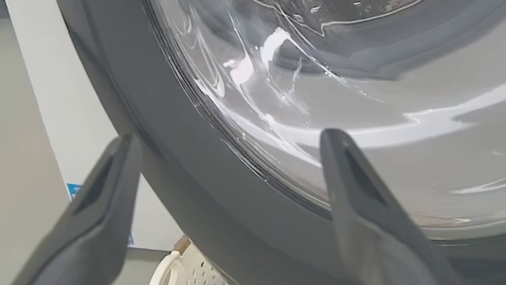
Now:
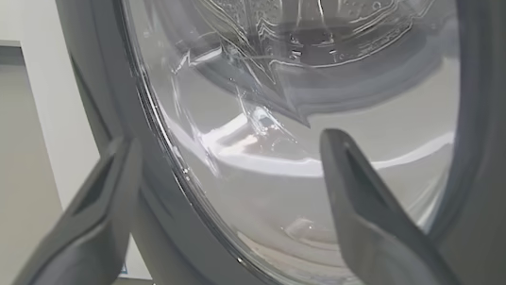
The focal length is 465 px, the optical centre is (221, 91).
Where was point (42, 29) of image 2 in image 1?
out of view
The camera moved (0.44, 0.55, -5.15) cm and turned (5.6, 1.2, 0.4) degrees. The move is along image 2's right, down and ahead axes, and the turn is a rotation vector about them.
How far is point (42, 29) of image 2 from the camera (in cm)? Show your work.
In image 1: out of view, so can't triangulate
Estimated depth ≈ 42.0 cm
